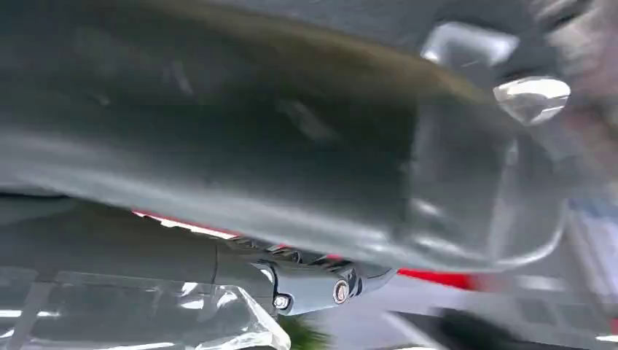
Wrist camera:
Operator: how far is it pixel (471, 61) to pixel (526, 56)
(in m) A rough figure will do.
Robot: about 0.19 metres
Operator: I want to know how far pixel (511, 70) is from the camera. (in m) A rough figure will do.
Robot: about 1.09 metres
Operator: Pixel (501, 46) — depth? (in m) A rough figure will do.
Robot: about 0.99 metres
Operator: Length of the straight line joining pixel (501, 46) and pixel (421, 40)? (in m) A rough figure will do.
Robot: about 0.25 metres
